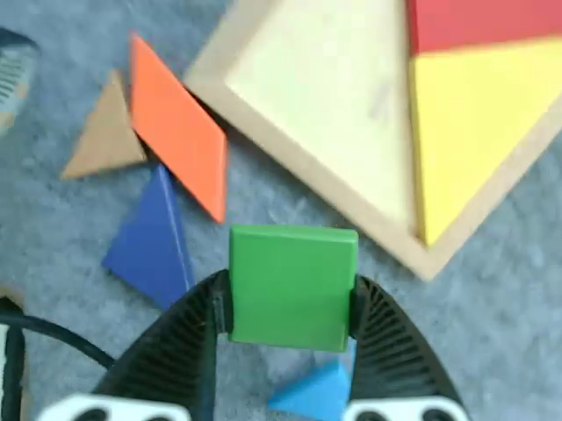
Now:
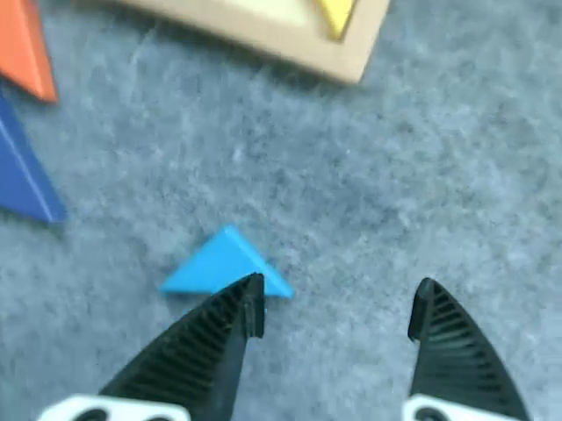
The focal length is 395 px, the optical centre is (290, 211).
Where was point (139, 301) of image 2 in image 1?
[240, 402]
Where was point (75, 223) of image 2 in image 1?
hidden
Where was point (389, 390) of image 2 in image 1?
out of view
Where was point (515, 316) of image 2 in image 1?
out of view
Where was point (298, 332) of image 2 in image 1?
out of view
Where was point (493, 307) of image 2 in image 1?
out of view
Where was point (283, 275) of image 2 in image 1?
hidden
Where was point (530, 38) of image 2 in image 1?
out of view
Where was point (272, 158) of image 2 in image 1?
hidden
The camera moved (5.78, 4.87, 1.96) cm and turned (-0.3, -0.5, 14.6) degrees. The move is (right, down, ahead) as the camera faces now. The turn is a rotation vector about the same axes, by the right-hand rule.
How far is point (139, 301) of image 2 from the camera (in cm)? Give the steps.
In image 1: (240, 402)
Lens distortion: small
Without the rotation = (240, 402) rotated by (0.3, 0.5, -14.6) degrees = (293, 405)
Shift in x = 293 - 139 = 154 px
Pixels from centre = 293 - 290 = 3 px
Depth = (focal length * move right - pixels from centre * move ahead) / shift = (395 * 5.78 - 3 * 1.96) / 154 = (2283.1 - 5.88) / 154 = 2277.22 / 154 = 14.8 cm
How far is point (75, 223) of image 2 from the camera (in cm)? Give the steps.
In image 1: hidden, so can't triangulate
Depth ~ 14.5 cm
